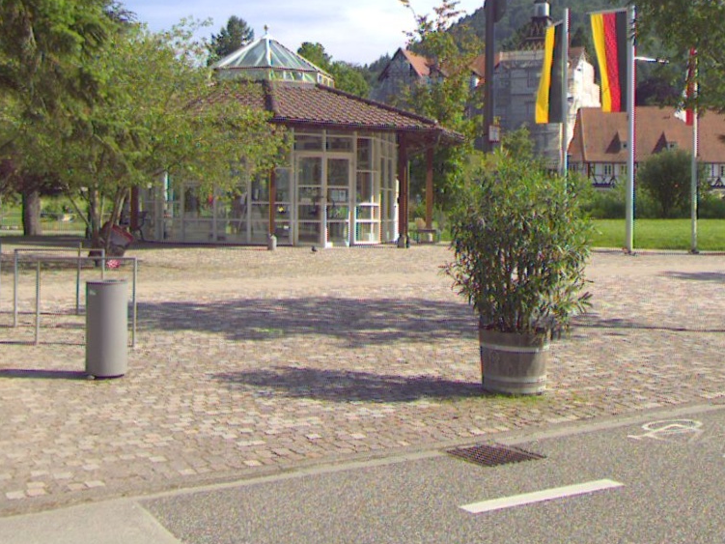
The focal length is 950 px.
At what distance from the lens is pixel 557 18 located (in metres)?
29.0

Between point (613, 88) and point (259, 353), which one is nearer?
point (259, 353)

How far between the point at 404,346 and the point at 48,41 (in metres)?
4.51

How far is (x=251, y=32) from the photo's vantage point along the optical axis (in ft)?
98.3

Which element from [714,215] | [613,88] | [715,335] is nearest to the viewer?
[715,335]

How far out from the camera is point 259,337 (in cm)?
995

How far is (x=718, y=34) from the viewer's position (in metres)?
11.2

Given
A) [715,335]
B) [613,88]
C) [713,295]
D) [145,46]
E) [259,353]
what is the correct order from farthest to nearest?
[613,88]
[145,46]
[713,295]
[715,335]
[259,353]

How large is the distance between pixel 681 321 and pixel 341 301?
169 inches

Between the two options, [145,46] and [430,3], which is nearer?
[145,46]

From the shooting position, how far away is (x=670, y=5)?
11.0 metres

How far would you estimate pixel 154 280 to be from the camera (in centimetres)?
1471

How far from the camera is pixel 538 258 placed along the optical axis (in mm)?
7586

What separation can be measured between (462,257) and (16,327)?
4.98 m

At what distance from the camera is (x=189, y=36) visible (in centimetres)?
1878

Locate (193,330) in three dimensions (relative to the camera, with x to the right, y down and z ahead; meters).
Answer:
(-1.81, 0.60, 10.17)

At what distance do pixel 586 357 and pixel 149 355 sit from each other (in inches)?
164

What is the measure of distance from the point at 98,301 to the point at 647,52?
291 inches

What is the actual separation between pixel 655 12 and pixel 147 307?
6.95 meters

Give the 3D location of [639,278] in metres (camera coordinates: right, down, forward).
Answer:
(4.86, 0.09, 17.10)

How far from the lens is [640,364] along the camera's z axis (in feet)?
30.0

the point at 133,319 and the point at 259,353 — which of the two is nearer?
the point at 259,353

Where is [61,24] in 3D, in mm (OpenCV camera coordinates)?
(-2625, -2063, 8014)
